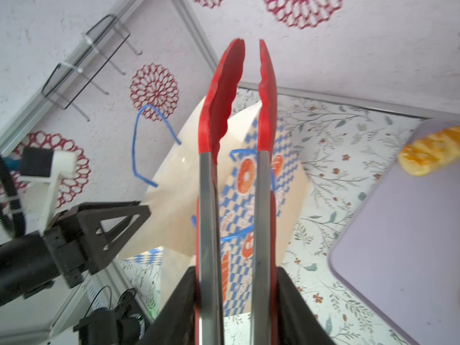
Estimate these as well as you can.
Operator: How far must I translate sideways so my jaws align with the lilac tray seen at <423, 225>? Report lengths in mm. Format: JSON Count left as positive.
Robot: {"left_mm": -342}
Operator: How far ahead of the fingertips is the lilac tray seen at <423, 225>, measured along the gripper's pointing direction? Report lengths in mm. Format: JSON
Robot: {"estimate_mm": 202}
